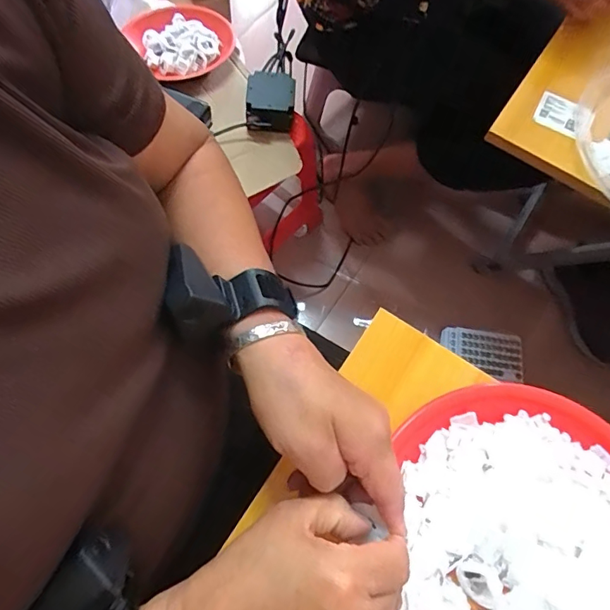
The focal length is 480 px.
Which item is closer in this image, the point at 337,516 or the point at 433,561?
the point at 337,516

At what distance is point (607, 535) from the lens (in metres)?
0.337

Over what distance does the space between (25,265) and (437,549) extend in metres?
0.313

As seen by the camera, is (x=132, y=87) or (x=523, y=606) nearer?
(x=132, y=87)

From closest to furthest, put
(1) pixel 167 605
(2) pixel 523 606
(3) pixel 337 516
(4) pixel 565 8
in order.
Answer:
1. (1) pixel 167 605
2. (3) pixel 337 516
3. (2) pixel 523 606
4. (4) pixel 565 8

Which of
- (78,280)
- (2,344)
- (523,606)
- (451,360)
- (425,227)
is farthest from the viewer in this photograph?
(425,227)

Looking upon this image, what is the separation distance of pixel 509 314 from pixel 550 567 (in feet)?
2.657

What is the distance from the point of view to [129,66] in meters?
0.286

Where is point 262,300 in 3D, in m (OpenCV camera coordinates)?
(-0.027, -0.003, 0.298)

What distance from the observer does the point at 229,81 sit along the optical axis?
2.519 ft

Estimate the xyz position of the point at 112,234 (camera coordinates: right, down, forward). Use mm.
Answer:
(-96, -35, 236)

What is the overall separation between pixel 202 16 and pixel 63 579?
2.767 feet

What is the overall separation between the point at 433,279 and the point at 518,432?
825 mm

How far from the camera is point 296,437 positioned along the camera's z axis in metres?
0.257

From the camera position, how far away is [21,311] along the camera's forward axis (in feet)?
0.652

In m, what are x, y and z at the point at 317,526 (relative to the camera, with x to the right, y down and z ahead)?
(0.007, 0.124, 0.267)

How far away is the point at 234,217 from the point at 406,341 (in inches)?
7.00

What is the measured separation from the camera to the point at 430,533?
339 mm

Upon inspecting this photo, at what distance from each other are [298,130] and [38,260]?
603 millimetres

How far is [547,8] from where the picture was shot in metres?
0.544

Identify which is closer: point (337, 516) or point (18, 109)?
point (18, 109)

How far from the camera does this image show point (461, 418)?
1.192ft

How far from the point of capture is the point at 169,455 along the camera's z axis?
0.955ft
